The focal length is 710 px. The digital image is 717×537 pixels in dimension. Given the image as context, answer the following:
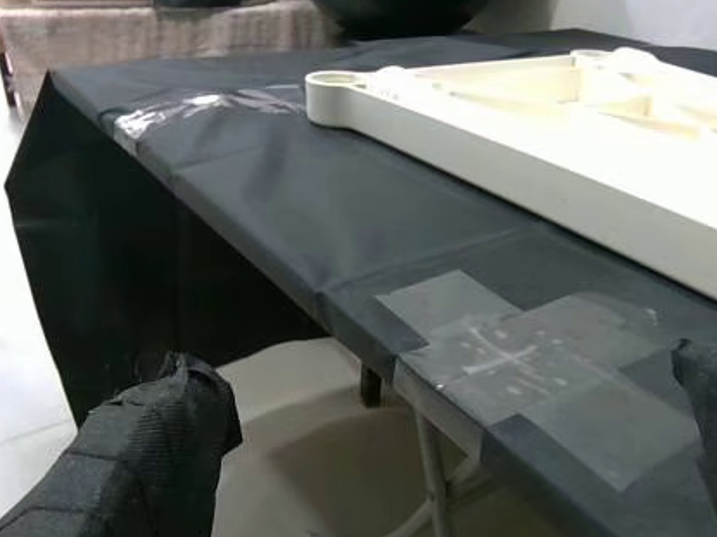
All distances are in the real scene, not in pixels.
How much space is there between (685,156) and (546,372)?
253 millimetres

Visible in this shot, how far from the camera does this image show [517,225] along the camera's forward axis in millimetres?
440

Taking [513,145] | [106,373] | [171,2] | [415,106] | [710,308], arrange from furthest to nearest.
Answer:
1. [171,2]
2. [106,373]
3. [415,106]
4. [513,145]
5. [710,308]

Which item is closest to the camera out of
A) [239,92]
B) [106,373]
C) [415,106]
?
[415,106]

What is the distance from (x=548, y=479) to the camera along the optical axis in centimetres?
24.2

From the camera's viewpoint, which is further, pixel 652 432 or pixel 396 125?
pixel 396 125

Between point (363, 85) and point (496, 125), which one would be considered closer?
point (496, 125)

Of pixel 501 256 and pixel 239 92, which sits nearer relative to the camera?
pixel 501 256

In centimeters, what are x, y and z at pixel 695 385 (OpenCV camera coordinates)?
(4.8, 1.7, 9.6)

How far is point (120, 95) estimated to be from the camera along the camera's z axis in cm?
69.1

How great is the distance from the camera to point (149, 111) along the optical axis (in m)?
0.64

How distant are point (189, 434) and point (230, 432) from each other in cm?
1.7

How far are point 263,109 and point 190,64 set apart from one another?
205mm

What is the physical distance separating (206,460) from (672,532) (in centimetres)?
17.9

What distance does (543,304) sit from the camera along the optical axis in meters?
0.35

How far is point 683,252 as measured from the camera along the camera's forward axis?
1.191 ft

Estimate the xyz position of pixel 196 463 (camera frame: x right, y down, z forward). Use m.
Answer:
(-0.020, 0.025, 0.090)

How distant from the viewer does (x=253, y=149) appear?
55.8cm

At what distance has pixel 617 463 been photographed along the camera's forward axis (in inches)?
9.57

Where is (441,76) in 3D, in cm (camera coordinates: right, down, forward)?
(8.0, -18.0, 67.0)

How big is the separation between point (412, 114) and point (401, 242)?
6.53 inches

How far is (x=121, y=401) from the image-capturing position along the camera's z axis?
0.09 metres

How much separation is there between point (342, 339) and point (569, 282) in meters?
0.13
